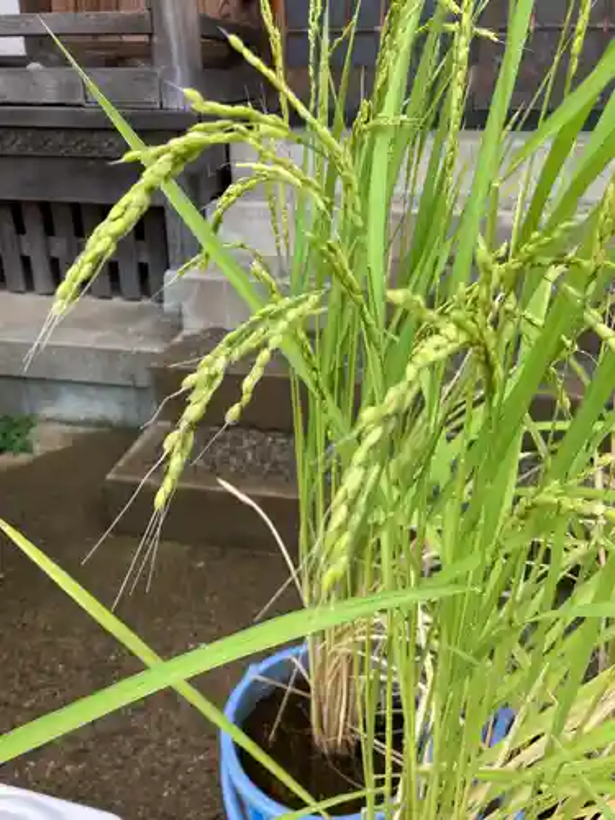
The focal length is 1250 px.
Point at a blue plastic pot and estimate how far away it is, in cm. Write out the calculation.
Pixel: (243, 706)
Opposite edges: (220, 748), (505, 709)
Apparent span = √((505 − 220)² + (748 − 709)²) = 288 px
Actual span ≈ 26.7 cm
Distance = focal length × actual span ÷ apparent span = 1250 × 26.7 ÷ 288 = 115.9 cm
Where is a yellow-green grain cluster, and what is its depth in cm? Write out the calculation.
Pixel: (371, 445)
Opposite edges: (322, 586), (450, 323)
Apparent span = √((450 − 322)² + (586 − 323)²) = 292 px
Actual span ≈ 17.7 cm
Distance = focal length × actual span ÷ apparent span = 1250 × 17.7 ÷ 292 = 75.8 cm
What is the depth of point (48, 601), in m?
1.765
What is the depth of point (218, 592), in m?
1.773
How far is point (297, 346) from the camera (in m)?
0.964
